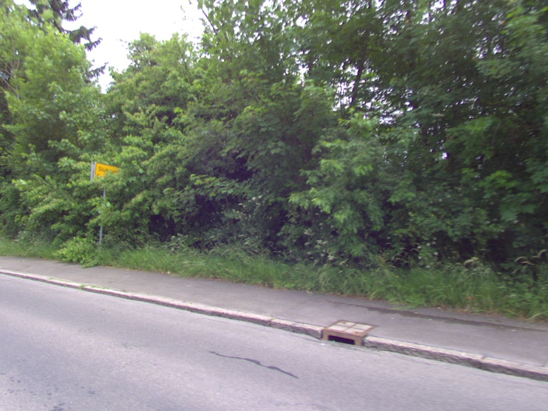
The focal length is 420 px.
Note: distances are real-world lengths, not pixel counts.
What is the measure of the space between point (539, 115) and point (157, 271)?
316 inches

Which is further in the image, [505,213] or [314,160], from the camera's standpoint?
[314,160]

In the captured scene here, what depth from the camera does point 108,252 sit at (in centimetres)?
1167

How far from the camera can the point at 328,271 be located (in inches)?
306

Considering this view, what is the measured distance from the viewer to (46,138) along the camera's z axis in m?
16.1

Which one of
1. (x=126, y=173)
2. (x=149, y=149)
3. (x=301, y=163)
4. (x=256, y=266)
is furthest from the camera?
(x=149, y=149)

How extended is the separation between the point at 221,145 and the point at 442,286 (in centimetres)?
568

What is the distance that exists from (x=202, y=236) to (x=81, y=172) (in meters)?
6.46

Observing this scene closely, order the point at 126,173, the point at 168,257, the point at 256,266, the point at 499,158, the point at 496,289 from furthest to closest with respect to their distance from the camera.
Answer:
the point at 126,173 → the point at 168,257 → the point at 256,266 → the point at 499,158 → the point at 496,289

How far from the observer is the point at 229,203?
411 inches

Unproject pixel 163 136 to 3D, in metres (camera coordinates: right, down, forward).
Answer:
(-3.36, -2.04, 12.52)

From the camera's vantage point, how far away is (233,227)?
10.2 meters

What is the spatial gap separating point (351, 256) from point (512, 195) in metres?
2.64

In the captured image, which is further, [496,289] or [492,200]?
[492,200]

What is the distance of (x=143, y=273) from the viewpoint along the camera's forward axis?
988 centimetres

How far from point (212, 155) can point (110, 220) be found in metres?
3.66

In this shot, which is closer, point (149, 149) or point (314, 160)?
point (314, 160)

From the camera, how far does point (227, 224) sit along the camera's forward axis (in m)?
11.2

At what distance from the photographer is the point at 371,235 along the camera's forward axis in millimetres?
7799

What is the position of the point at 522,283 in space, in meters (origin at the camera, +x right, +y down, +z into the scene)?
(3.88, 1.19, 7.08)

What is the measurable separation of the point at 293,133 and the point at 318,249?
250cm

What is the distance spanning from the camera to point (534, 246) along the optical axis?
7168mm

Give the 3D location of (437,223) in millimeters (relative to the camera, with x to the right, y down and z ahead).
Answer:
(2450, 261, 6685)
